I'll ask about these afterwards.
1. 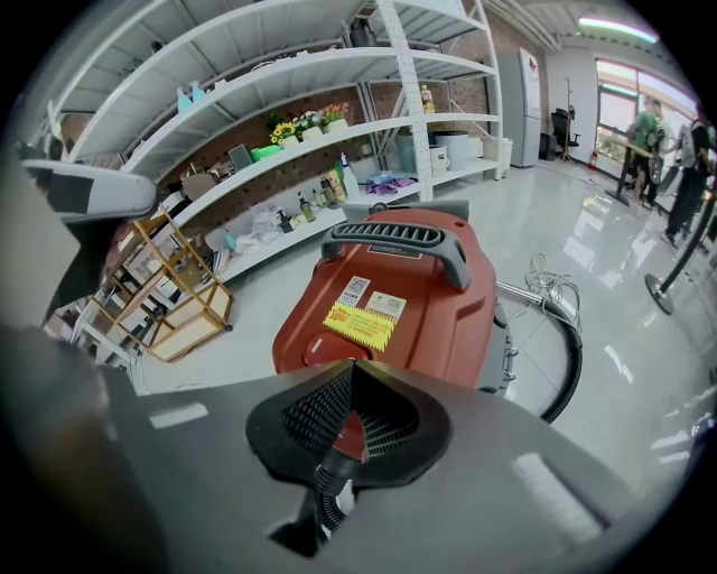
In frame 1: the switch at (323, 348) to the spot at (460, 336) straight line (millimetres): 109
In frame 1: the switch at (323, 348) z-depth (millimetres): 131
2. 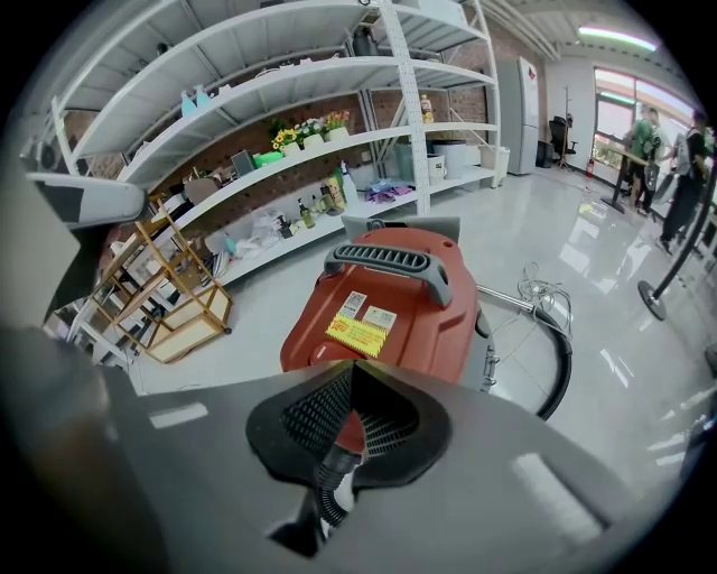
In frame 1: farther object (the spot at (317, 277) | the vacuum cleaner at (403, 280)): spot at (317, 277)
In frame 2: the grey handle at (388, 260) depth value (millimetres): 157
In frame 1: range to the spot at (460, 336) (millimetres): 118
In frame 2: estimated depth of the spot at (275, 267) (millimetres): 1101
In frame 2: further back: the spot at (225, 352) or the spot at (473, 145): spot at (473, 145)
